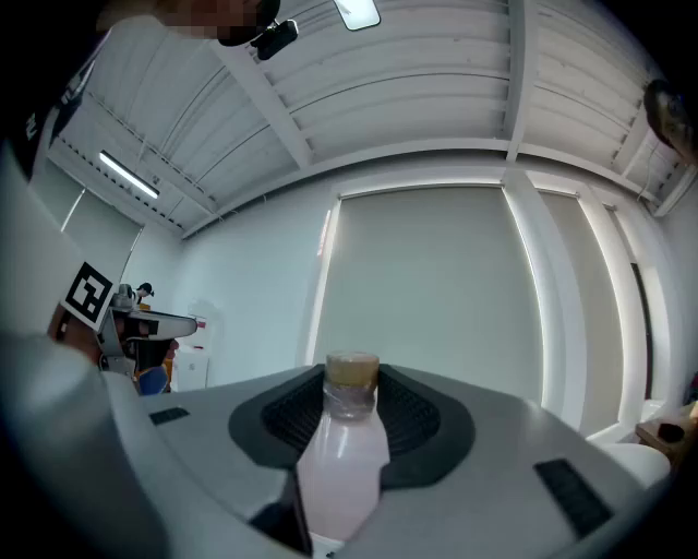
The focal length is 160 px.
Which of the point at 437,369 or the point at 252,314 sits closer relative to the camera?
the point at 437,369

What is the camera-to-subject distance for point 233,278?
59.21 inches

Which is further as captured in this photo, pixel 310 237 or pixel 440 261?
pixel 310 237

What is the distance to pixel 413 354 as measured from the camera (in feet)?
2.934

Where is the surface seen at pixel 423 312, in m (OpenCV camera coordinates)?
(0.453, 0.207, 0.963)

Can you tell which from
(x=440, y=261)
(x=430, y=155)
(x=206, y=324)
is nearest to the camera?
(x=440, y=261)

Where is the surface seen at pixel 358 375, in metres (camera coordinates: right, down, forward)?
(0.005, 0.059, 0.094)

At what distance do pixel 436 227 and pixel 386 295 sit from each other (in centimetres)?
65.0

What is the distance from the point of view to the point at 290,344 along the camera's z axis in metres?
1.021

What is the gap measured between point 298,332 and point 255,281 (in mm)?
685

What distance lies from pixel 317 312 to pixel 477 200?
62.33 inches

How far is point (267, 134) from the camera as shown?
118.9cm

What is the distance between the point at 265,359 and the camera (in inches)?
41.23

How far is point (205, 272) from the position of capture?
183.7cm

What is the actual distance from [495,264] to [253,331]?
6.064ft

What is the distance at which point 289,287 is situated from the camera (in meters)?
1.187

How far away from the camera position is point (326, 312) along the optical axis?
1.176 metres
